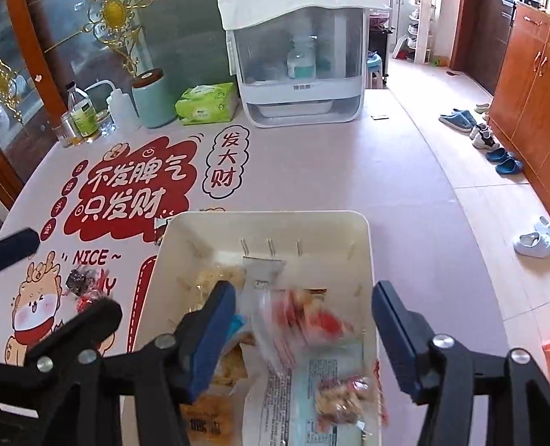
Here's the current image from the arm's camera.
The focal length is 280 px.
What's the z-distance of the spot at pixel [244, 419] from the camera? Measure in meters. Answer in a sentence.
In camera coordinates, the spot at pixel [244, 419] has a depth of 0.215 m.
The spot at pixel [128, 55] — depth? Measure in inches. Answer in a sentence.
The distance between the lens and the spot at pixel [128, 55] is 22.9 in.
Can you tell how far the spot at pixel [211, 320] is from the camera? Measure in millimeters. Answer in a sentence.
The range from the camera to the spot at pixel [211, 320] is 96 mm.
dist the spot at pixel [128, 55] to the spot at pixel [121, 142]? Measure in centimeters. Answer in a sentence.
The spot at pixel [128, 55] and the spot at pixel [121, 142] sit about 24.2 cm from each other.
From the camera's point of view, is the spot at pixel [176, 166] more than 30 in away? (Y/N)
N.
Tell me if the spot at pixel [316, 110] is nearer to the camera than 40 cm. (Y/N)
N.
